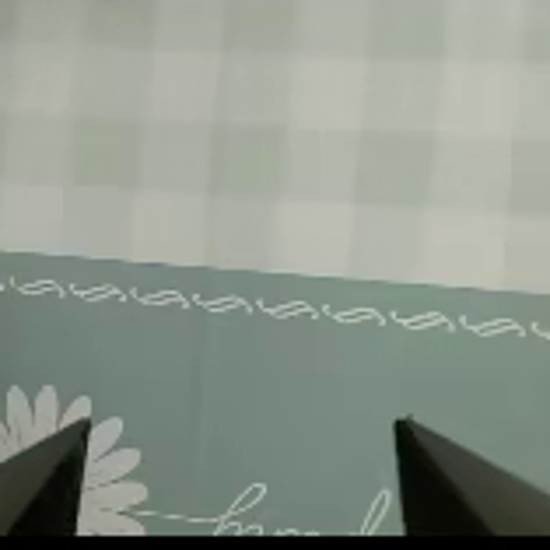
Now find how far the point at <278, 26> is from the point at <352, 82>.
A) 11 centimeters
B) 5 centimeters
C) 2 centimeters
B)
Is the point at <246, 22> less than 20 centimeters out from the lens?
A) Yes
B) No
B)
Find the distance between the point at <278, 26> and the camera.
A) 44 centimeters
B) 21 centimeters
A)
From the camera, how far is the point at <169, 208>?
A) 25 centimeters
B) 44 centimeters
B)
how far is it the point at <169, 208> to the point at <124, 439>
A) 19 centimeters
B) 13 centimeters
B)
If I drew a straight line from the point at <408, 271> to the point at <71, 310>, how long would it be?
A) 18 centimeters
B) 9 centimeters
A)
